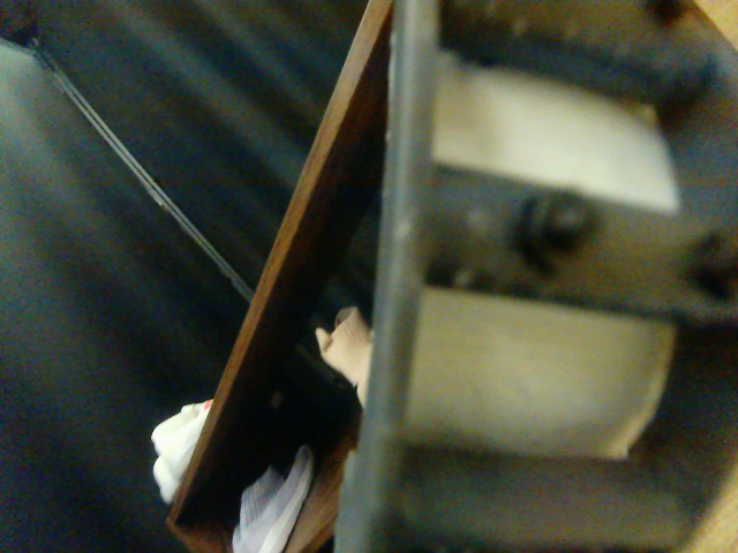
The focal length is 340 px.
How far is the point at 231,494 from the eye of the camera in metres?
0.384

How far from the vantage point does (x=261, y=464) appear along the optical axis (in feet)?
1.243
